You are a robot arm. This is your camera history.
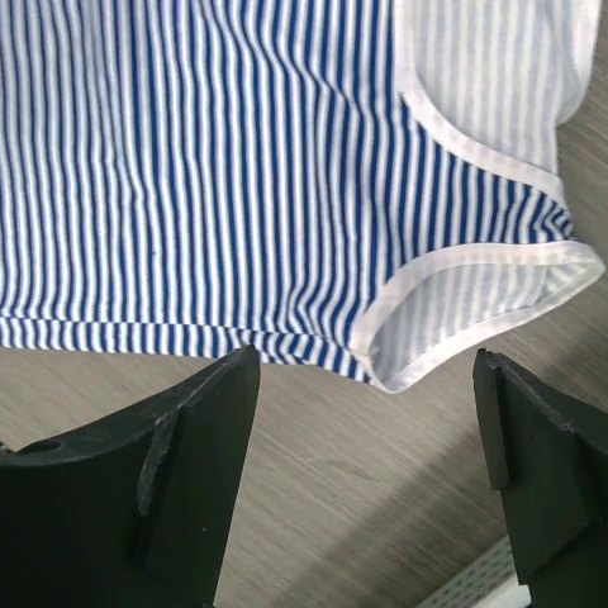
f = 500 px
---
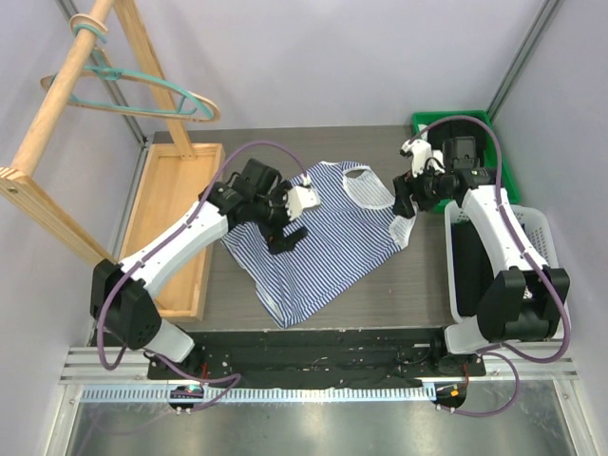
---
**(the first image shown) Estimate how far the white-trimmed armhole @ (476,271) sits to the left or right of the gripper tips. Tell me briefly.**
Looks like 0.062 m right.

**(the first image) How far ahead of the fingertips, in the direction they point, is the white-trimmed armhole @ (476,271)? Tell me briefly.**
Something like 0.122 m.

